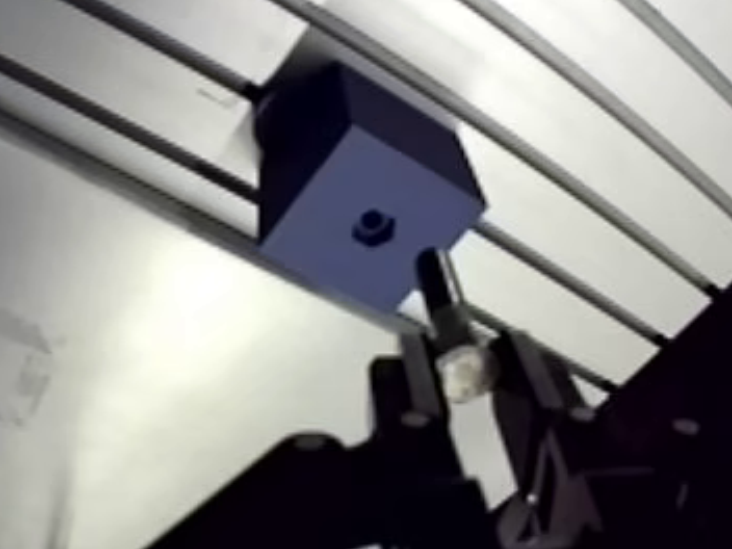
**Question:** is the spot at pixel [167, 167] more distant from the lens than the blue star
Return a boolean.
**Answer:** No blue star visible

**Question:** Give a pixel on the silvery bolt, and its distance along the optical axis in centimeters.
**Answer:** [443, 319], 18.2 centimeters

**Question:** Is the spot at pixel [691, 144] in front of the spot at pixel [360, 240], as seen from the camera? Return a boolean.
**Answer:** False

